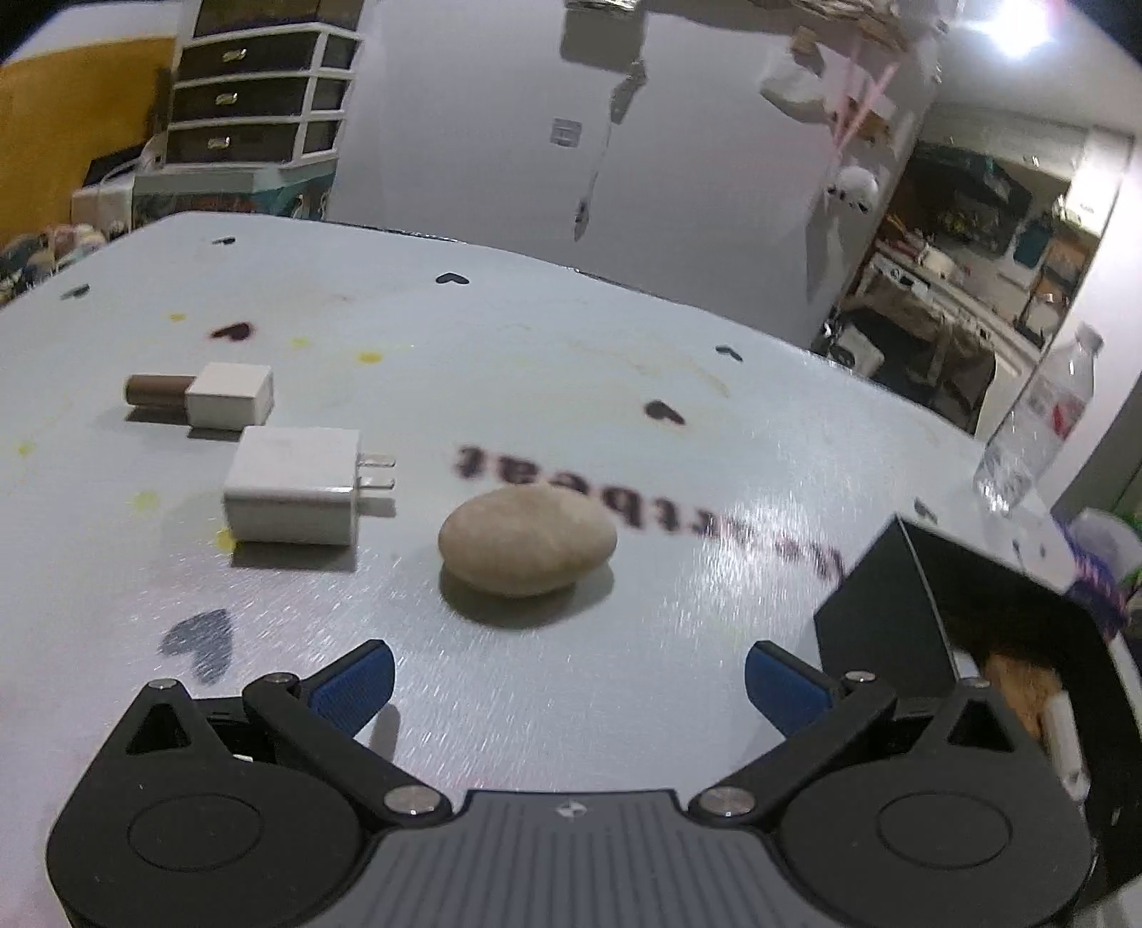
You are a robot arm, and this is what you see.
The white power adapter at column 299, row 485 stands 2.8 cm high.
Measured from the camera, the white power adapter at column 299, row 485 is 17.0 cm away.
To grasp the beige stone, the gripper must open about 4.2 cm.
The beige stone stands 2.9 cm high.
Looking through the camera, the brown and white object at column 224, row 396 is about 20.3 cm away.
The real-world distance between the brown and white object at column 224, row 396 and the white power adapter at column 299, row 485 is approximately 8.5 cm.
